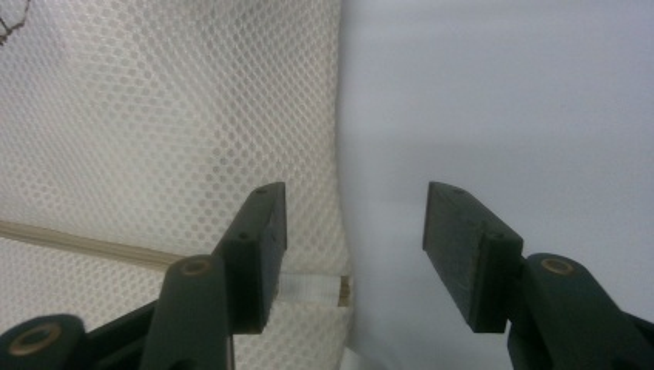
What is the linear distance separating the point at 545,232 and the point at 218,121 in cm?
14.6

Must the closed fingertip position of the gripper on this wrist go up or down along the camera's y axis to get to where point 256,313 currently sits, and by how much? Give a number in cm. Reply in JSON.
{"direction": "down", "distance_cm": 2.2}

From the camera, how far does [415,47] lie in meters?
0.16

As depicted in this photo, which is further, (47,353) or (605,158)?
(605,158)

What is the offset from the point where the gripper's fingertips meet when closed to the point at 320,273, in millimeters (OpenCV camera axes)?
(-12, 31, 30)

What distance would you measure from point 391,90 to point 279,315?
0.371 feet

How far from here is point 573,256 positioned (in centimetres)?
13.2

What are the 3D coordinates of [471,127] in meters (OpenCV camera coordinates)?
(0.065, -0.026, 0.149)

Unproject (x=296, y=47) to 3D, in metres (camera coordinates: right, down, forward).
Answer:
(-0.015, -0.068, 0.166)

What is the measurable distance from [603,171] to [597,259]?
0.04 metres

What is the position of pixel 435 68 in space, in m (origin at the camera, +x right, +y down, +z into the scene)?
(0.051, -0.055, 0.157)

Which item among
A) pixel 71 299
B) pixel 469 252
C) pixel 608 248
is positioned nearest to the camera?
pixel 469 252

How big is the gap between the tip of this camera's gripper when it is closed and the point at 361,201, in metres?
0.05

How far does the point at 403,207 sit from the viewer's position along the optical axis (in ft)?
0.50

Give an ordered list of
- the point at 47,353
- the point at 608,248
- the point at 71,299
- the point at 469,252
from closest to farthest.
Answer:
the point at 47,353 → the point at 469,252 → the point at 608,248 → the point at 71,299

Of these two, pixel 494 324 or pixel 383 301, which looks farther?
pixel 383 301

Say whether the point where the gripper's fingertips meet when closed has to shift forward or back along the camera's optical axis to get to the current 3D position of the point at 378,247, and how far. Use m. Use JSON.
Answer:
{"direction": "forward", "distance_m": 0.040}

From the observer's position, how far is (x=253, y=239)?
0.241 feet

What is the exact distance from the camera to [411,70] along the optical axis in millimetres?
160

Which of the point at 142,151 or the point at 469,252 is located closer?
the point at 469,252

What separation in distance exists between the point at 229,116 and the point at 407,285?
109 millimetres

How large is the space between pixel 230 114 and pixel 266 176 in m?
0.04

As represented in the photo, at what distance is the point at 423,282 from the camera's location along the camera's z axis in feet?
0.47

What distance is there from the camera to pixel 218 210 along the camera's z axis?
0.14 metres

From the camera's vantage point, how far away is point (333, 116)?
16.5cm

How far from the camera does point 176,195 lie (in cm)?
14.0
